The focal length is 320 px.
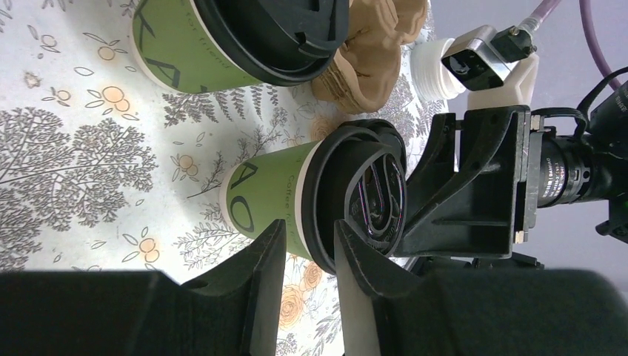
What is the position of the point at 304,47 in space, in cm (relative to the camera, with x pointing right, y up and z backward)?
(-0.5, 5.7, -13.4)

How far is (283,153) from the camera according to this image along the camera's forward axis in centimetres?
20.7

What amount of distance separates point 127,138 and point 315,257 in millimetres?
138

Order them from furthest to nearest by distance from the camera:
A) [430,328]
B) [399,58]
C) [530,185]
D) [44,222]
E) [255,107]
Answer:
1. [399,58]
2. [255,107]
3. [530,185]
4. [44,222]
5. [430,328]

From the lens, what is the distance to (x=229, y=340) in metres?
0.06

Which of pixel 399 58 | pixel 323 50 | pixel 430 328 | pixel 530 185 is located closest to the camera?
pixel 430 328

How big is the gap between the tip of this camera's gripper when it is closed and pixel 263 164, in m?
0.08

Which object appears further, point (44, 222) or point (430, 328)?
point (44, 222)

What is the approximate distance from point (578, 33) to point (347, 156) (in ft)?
1.91

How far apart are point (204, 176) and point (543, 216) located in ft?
2.37

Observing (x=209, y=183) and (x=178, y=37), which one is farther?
(x=209, y=183)

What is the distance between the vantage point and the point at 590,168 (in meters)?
0.23

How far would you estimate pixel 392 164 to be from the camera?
0.639 ft

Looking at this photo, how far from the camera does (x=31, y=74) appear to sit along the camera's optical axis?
0.16m

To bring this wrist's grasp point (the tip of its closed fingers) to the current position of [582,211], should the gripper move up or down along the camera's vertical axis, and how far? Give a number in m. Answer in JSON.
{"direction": "down", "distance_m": 0.040}

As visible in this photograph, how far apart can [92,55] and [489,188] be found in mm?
263

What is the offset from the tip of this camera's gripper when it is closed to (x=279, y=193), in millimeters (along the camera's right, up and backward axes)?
(-18, 12, -33)

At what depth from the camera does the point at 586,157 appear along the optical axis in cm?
23.4

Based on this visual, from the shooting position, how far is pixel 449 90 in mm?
482

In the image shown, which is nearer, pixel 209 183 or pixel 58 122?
pixel 58 122

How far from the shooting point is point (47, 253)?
0.17m

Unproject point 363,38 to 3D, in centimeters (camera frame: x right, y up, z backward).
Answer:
(4.8, 14.3, -31.7)

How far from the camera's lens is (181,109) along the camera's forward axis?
22.3 cm

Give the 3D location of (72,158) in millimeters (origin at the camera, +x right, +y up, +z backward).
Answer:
(-136, 13, -177)

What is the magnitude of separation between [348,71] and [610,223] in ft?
0.79

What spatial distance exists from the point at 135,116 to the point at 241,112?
0.08 m

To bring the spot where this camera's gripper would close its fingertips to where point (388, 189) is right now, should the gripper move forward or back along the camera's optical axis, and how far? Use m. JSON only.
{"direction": "forward", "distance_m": 0.042}
